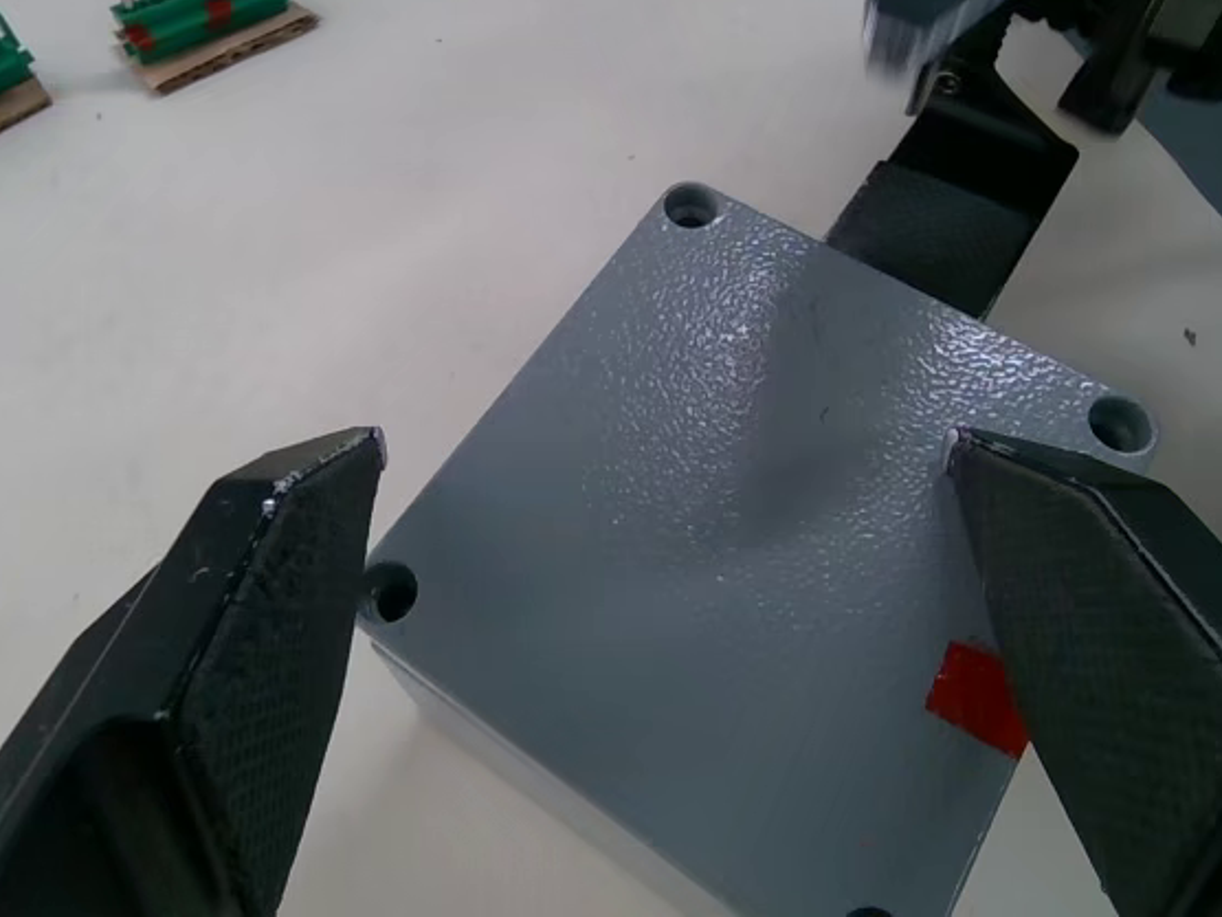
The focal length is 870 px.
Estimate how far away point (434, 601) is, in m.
0.100
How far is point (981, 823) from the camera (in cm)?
9.3
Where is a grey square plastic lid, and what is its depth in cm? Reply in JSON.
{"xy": [697, 581], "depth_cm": 9.8}
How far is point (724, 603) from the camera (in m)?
0.096
